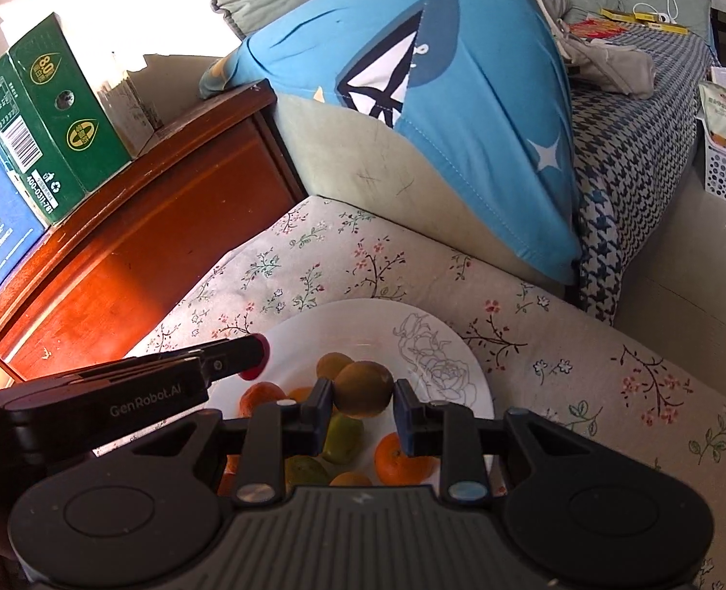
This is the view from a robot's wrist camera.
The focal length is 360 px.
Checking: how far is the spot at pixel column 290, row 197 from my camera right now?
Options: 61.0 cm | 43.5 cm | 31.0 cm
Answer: 43.5 cm
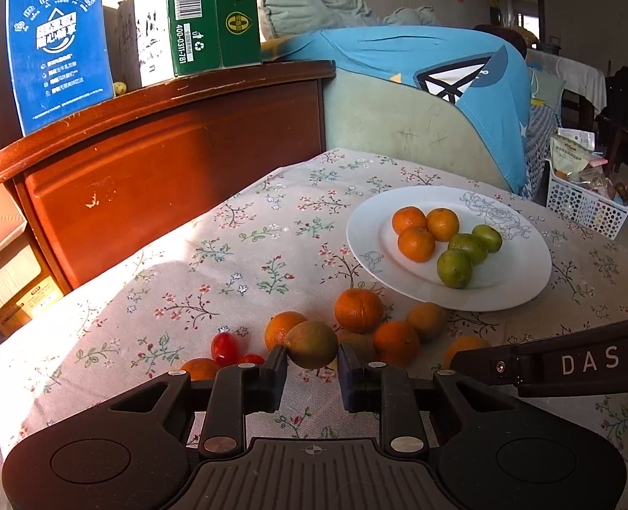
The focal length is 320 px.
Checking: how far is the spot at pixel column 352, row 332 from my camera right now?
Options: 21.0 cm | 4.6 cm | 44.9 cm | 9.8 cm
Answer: 21.0 cm
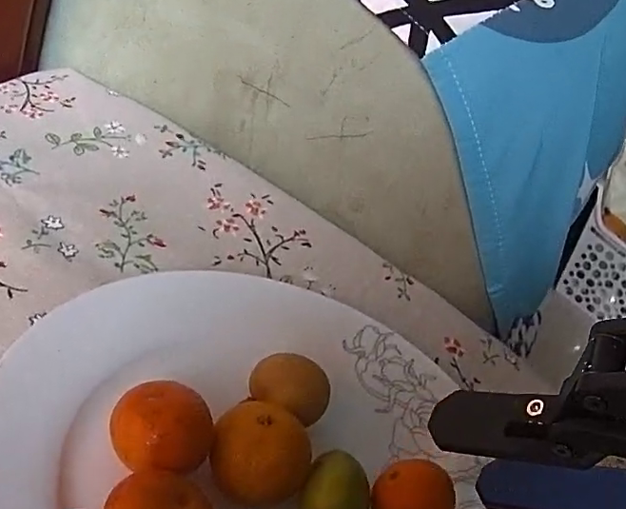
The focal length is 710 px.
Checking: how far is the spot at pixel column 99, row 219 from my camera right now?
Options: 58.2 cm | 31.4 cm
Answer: 31.4 cm
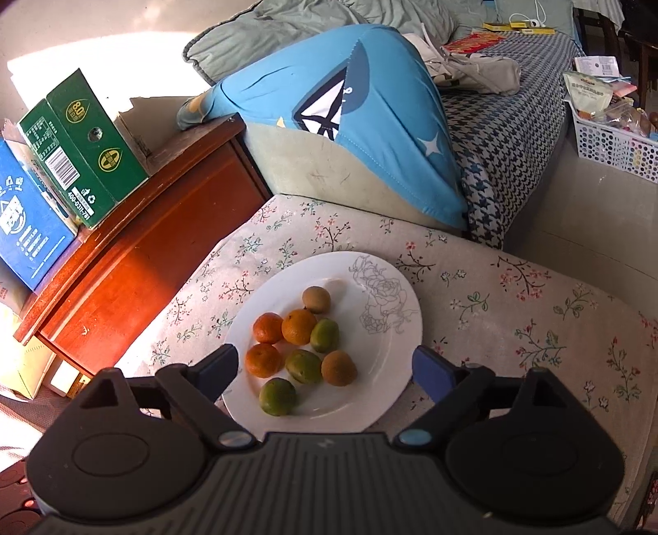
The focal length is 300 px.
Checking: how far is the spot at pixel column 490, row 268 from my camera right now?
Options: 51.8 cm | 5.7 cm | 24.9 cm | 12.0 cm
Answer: 24.9 cm
